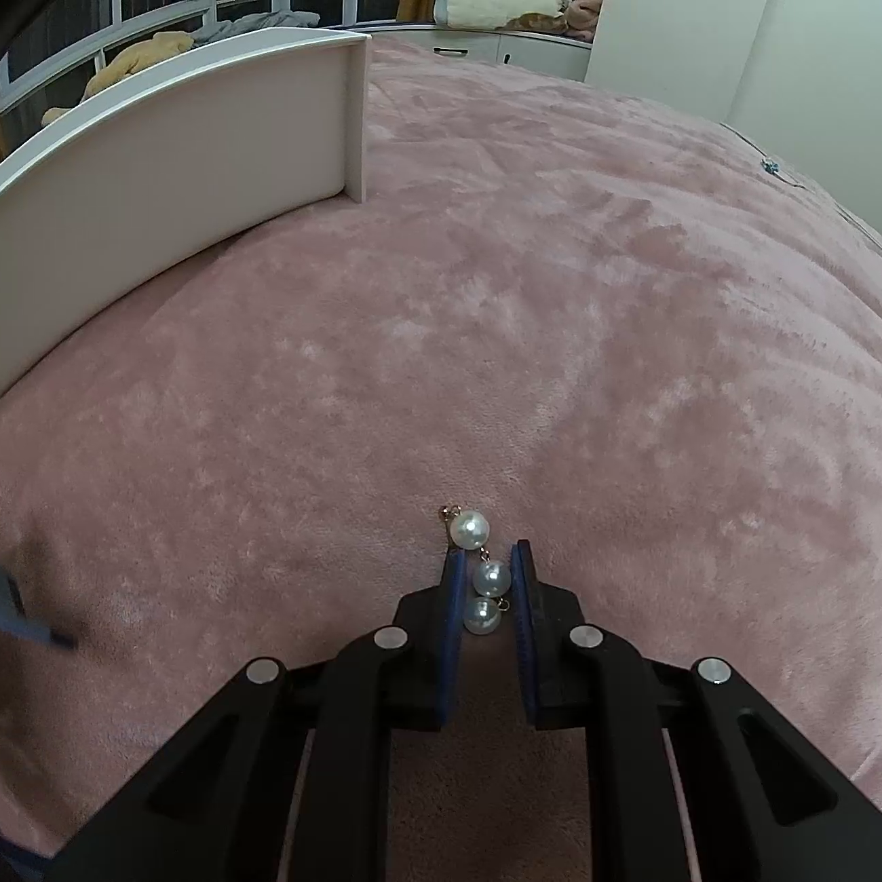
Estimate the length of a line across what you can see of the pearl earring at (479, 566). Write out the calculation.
True size ≈ 3.5 cm
Endpoints: (466, 509), (494, 630)
Size in pixels = sqrt((494 - 466)^2 + (630 - 509)^2) = 124 px
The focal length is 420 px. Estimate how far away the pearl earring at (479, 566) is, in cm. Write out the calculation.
Distance = focal length * true size / size in pixels = 420 * 3.5 / 124 = 11.9 cm
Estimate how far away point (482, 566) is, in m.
0.11
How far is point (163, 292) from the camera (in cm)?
14.8
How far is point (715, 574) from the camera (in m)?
0.11
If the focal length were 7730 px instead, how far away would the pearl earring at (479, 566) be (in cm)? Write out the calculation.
Distance = focal length * true size / size in pixels = 7730 * 3.5 / 124 = 218.2 cm
